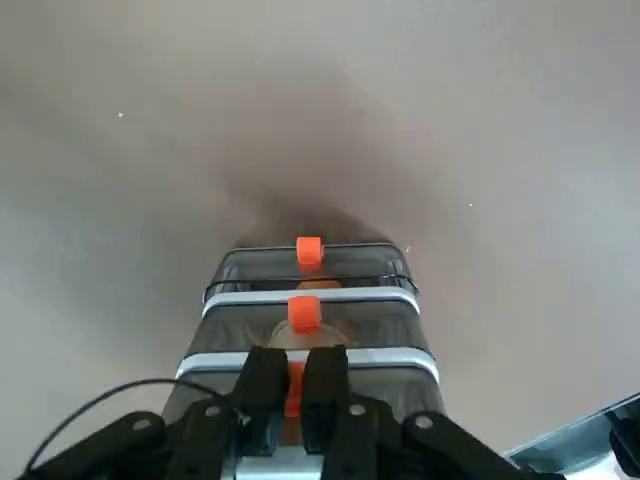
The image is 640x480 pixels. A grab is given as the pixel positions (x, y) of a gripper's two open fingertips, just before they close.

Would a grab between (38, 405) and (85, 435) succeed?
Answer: Yes

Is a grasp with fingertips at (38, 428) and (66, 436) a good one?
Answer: Yes

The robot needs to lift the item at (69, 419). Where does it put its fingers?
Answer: [[46, 408], [80, 433]]

